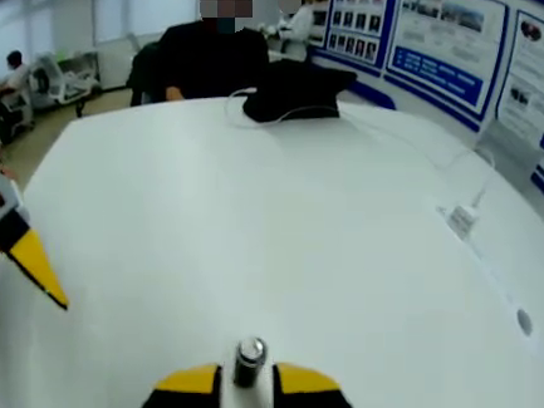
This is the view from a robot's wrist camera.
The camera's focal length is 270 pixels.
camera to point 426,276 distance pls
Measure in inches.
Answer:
Looks like 9.2 in.
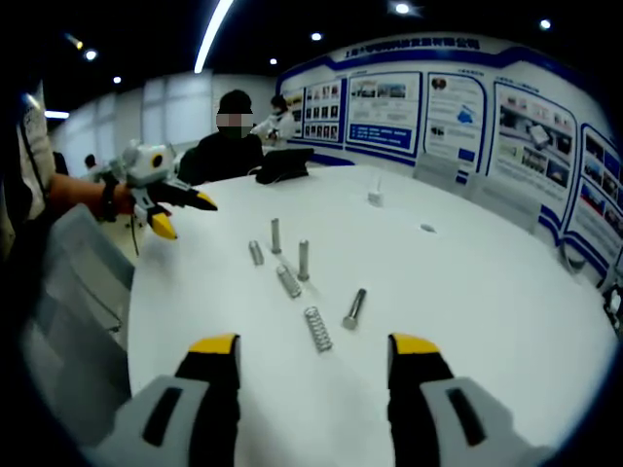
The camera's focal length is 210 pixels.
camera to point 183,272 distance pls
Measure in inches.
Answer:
Looks like 10.4 in.
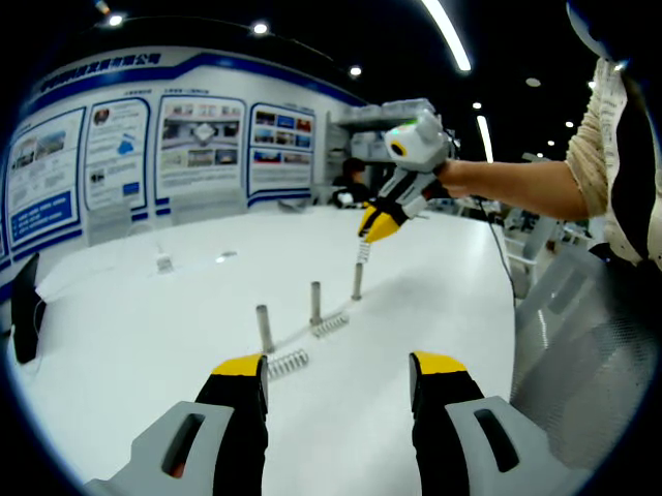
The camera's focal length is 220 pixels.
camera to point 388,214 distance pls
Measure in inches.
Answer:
Looks like 11.1 in.
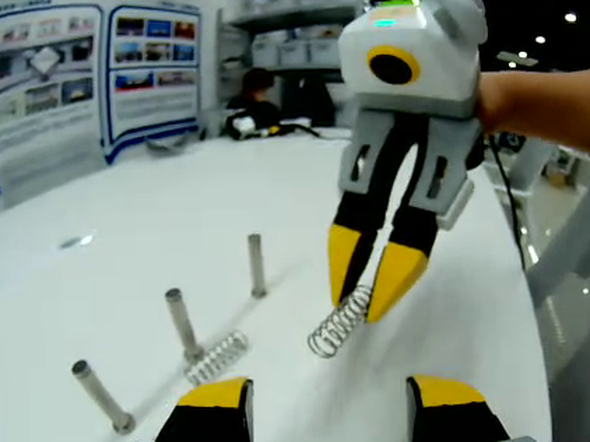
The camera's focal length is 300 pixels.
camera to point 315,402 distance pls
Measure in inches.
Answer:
Looks like 6.2 in.
